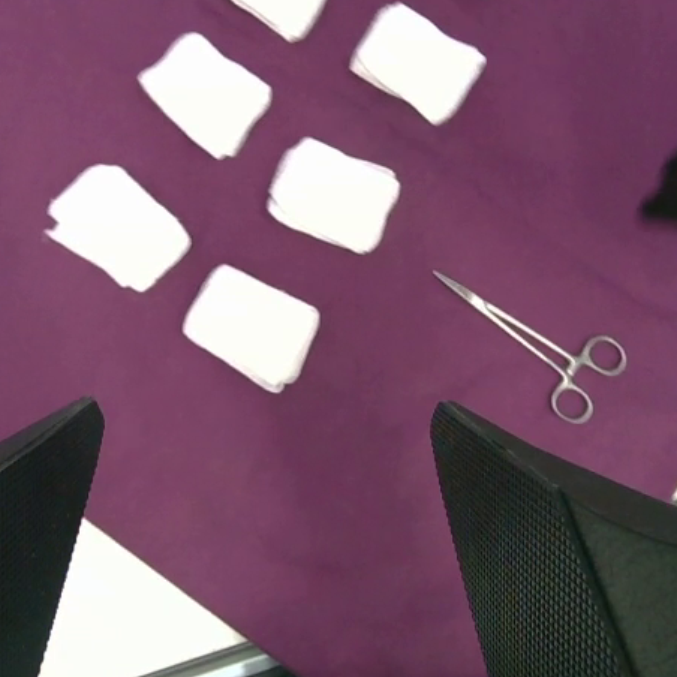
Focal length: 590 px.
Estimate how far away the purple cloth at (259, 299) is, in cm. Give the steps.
True size ≈ 38.3 cm
Opposite edges: (259, 24), (259, 644)
Size in pixels = 644 − 24 = 620 px
Depth = focal length × true size ÷ size in pixels = 590 × 38.3 ÷ 620 = 36.4 cm
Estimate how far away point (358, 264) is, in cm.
35.9
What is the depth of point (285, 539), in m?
0.355
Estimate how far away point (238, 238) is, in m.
0.360
